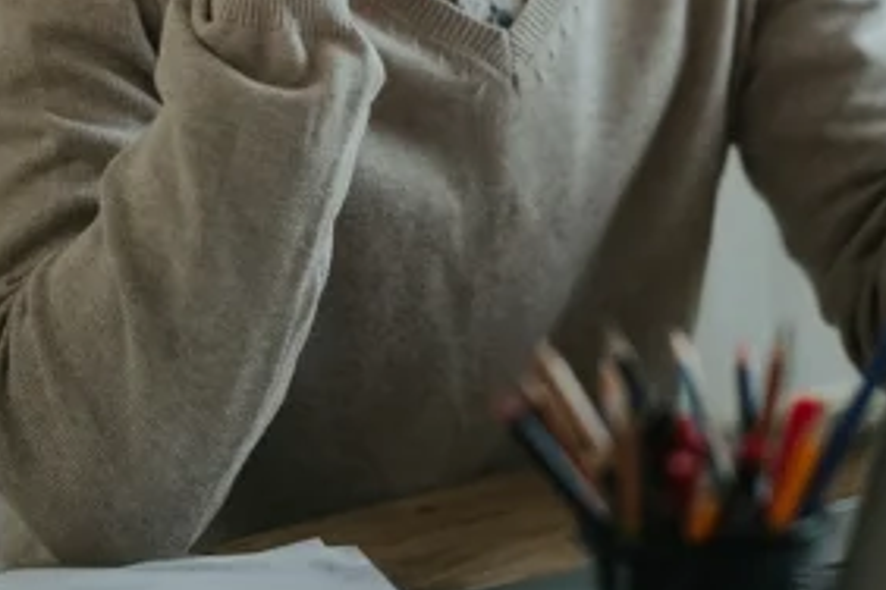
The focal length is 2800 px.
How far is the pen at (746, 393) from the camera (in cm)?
89.3
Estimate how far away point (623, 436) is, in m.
0.85
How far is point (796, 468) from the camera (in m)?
0.86
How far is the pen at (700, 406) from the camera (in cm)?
89.5
